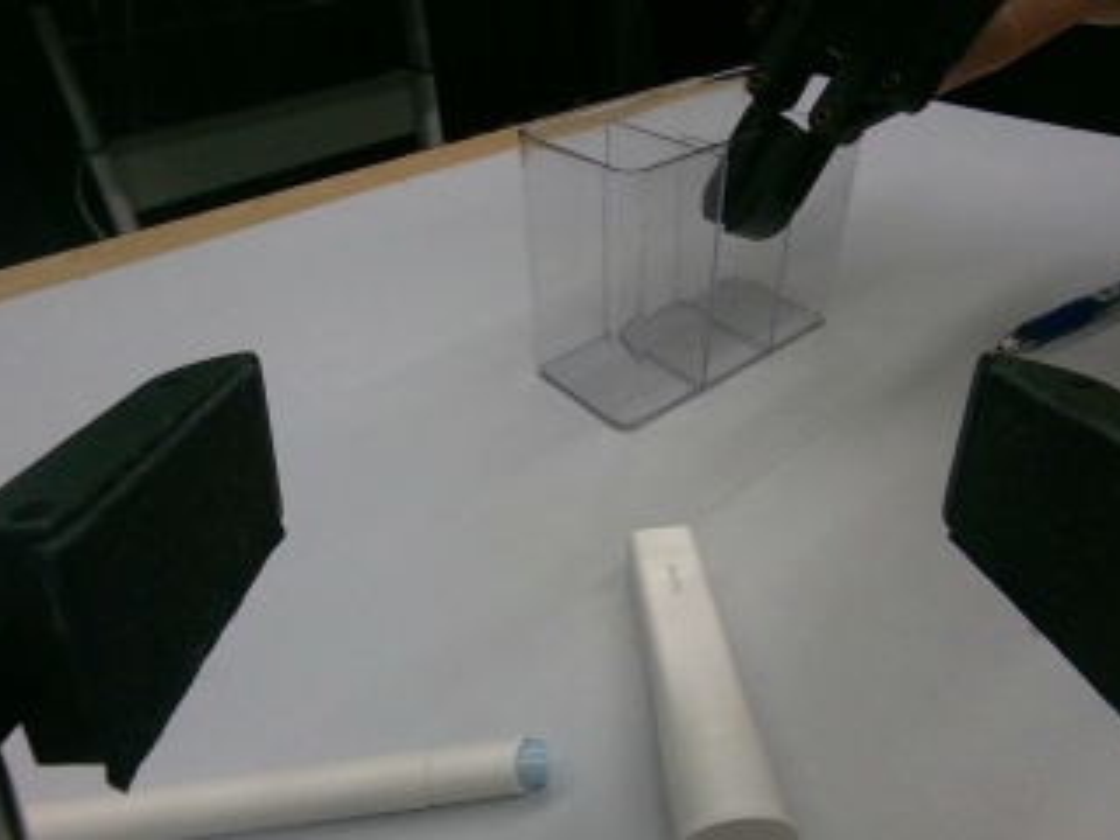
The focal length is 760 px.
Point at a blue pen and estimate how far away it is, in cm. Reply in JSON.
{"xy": [1104, 302], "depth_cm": 33.6}
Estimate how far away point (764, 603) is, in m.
0.229
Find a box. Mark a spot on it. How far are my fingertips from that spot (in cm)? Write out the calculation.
Where the fingertips would meet: pixel (593, 387), depth: about 10.8 cm
Box: pixel (642, 264), depth: about 25.4 cm
Ahead = object depth - fingertip depth = 25.4 - 10.8 = 14.6 cm
Right of the fingertips: about 2.3 cm
Down from the fingertips: about -4.8 cm
Total distance = sqrt(ahead^2 + right^2 + down^2) = sqrt(14.6^2 + 2.3^2 + (-4.8)^2) = 15.5 cm
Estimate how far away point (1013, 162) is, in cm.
50.6
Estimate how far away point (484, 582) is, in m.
0.240
